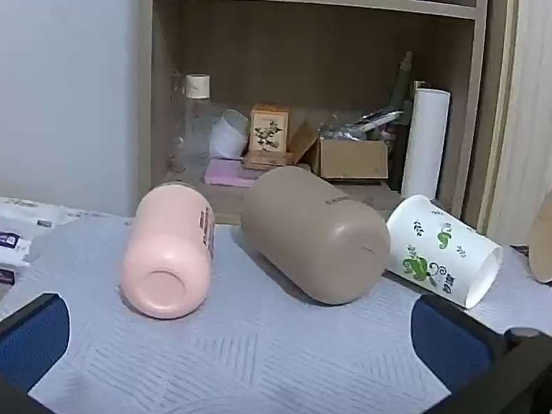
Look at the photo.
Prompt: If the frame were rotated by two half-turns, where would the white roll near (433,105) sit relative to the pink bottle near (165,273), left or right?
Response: right

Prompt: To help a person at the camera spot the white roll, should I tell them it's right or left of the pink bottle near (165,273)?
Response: right

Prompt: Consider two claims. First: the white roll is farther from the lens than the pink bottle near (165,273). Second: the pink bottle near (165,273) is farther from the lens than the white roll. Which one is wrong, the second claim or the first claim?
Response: the second claim

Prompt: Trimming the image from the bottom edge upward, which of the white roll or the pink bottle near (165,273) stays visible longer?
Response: the white roll

